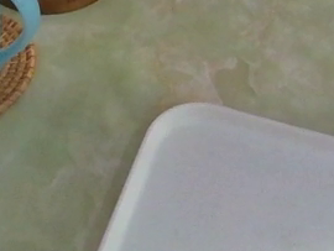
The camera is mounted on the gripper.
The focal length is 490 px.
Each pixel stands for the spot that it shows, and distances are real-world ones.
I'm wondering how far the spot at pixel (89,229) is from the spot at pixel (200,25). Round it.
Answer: 0.18 m
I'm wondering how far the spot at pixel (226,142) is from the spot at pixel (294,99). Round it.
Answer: 0.06 m
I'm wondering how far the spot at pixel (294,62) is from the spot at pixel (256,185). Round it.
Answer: 0.11 m
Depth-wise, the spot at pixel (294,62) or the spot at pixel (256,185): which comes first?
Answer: The spot at pixel (256,185)
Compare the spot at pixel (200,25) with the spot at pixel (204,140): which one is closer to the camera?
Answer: The spot at pixel (204,140)
